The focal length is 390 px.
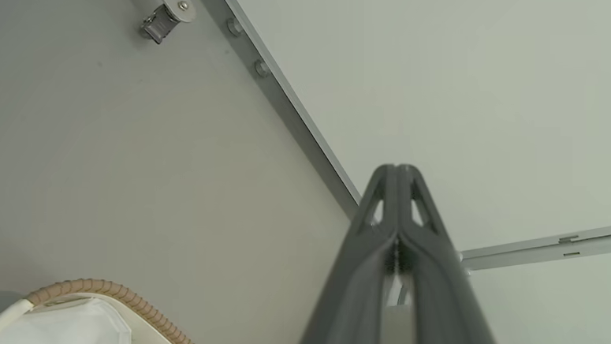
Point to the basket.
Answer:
[140, 314]

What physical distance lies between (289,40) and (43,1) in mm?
371

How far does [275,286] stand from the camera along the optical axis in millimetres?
745

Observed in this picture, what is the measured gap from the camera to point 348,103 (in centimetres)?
78.7

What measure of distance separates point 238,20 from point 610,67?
691 millimetres

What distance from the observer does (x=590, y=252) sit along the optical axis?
72.2 cm

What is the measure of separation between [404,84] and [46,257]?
59.8cm

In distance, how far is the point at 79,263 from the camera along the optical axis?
0.51m

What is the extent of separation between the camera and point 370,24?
0.68 meters

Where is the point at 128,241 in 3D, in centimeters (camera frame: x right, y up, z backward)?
(-23.5, -9.5, -56.6)

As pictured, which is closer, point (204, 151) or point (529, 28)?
point (529, 28)

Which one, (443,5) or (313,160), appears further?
(313,160)

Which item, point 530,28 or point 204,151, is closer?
point 530,28

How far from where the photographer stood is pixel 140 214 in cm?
59.2

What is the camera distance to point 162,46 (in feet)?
2.36

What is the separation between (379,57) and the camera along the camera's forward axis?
0.71 metres

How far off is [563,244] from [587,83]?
0.37 metres

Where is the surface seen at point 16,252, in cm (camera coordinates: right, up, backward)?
(-31.0, -8.7, -46.8)
